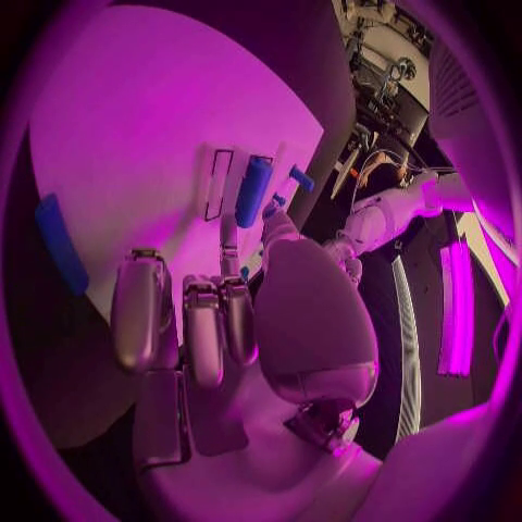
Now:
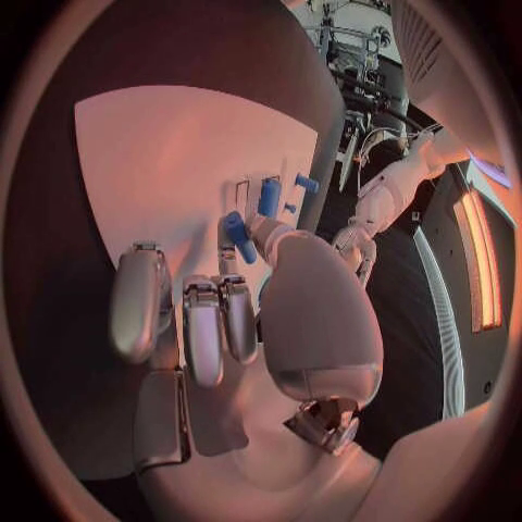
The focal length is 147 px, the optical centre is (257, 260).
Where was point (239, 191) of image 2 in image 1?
[219, 161]
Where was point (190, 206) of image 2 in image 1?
[154, 164]
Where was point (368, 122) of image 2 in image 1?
[373, 142]
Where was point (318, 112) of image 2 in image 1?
[328, 109]
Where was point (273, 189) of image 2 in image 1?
[262, 172]
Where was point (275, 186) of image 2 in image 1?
[265, 169]
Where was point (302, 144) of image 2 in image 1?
[305, 136]
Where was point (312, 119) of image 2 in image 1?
[321, 113]
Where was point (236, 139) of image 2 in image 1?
[228, 98]
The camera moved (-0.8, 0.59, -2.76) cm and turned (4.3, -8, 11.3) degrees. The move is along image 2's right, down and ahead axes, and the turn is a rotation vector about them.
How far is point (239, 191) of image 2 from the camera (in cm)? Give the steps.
In image 1: (219, 161)
Lens distortion: too large to triangulate
Depth by eye ≈ 14.4 cm
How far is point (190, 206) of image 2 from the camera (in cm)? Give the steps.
In image 1: (154, 164)
Lens distortion: too large to triangulate
Depth by eye ≈ 11.7 cm
